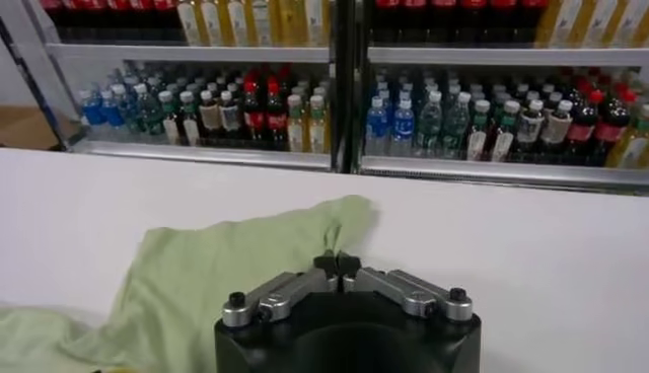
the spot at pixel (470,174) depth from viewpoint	38.6 in
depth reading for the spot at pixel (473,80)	42.5 in
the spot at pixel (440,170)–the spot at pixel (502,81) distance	15.1 in
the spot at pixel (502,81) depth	42.2 in
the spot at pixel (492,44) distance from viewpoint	34.1 in
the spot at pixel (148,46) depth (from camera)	38.1 in
